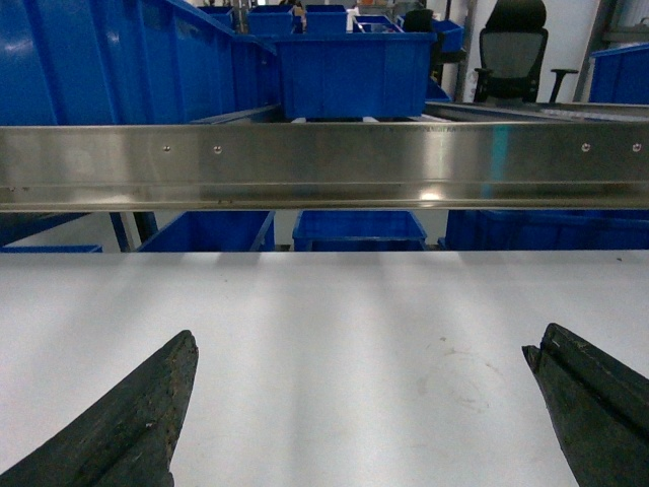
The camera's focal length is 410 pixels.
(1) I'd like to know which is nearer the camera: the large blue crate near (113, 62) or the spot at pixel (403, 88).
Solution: The large blue crate near (113, 62)
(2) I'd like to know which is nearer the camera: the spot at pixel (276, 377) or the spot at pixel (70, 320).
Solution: The spot at pixel (276, 377)
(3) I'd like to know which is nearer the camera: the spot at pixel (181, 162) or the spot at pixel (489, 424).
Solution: The spot at pixel (489, 424)
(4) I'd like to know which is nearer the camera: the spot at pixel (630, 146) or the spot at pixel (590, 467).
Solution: The spot at pixel (590, 467)
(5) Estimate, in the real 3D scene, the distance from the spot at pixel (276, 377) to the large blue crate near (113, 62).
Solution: 36.8 cm
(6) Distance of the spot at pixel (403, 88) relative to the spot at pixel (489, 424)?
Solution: 78.7 cm
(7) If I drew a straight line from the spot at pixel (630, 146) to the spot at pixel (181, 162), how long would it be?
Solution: 50.5 cm
